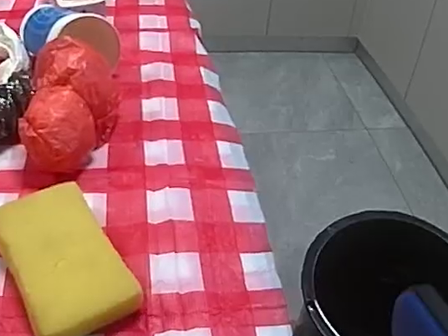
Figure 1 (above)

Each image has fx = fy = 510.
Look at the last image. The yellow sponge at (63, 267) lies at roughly 0.282 m from the camera.
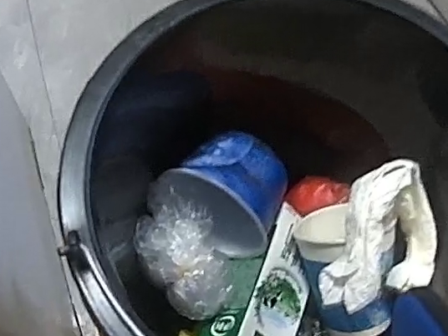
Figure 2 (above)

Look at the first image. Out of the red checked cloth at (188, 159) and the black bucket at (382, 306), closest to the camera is the red checked cloth.
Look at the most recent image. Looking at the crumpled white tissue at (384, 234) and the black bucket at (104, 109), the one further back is the crumpled white tissue.
